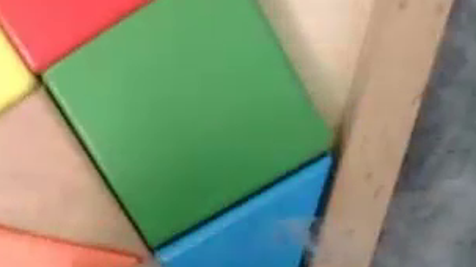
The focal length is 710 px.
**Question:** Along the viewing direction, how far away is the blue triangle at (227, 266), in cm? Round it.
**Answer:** 13 cm.

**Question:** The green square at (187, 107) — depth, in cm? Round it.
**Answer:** 13 cm.

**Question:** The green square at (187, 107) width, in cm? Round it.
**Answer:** 4 cm.

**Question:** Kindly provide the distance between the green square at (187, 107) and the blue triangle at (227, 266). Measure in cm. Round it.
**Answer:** 3 cm.

